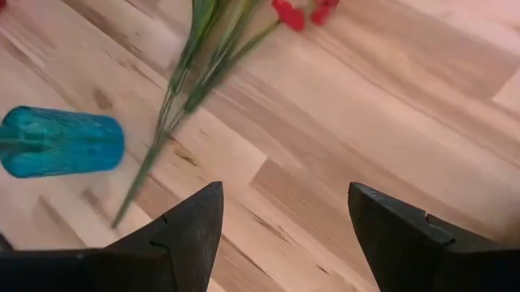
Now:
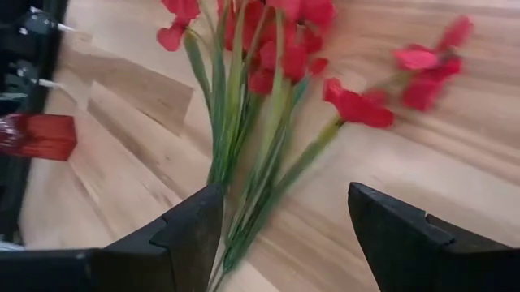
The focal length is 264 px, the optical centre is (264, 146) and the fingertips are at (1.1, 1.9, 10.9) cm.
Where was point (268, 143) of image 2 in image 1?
[231, 28]
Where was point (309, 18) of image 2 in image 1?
out of view
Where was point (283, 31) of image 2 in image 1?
out of view
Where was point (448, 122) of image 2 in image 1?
[328, 33]
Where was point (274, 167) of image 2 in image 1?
[231, 46]
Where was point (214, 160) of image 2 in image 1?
[186, 41]
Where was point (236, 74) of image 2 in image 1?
out of view
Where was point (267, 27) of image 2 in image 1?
out of view
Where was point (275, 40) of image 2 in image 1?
out of view
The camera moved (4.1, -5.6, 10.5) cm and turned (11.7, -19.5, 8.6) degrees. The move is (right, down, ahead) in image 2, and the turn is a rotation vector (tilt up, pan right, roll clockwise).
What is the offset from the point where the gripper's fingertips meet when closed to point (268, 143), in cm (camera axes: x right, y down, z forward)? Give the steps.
Match in image 1: (231, 28)
Lens distortion: small
Without the rotation = (231, 28) rotated by (-11.7, 19.5, -8.6) degrees = (309, 87)
Parallax in y = 87 - 143 = -56 px
Pixels from centre = 87 - 146 = -59 px
Depth = (focal length * move down - pixels from centre * move ahead) / parallax = (264 * (-5.6) - (-59) * 10.5) / (-56) = (-1478.4 - (-619.5)) / (-56) = -858.9 / (-56) = 15.3 cm
Right of the camera = (x - centre x) * depth / focal length = (268 - 264) * 15.3 / 264 = 0.2 cm
Down from the camera = (y - centre y) * depth / focal length = (143 - 146) * 15.3 / 264 = -0.2 cm
Offset = (right, down, depth) - fingertips = (0.2, -0.2, 15.3) - (1.1, 1.9, 10.9) = (-0.9, -2.1, 4.4) cm
Would the fingertips close on that exact spot? no
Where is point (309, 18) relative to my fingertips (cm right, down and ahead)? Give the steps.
Match in image 1: out of view, so can't triangulate
Estimated depth ~ 14.5 cm
Right of the camera = (x - centre x) * depth / focal length = (309 - 264) * 14.5 / 264 = 2.5 cm
Down from the camera = (y - centre y) * depth / focal length = (18 - 146) * 14.5 / 264 = -7.0 cm
Offset = (right, down, depth) - fingertips = (2.5, -7.0, 14.5) - (1.1, 1.9, 10.9) = (1.4, -8.9, 3.6) cm
Would the fingertips close on that exact spot? no
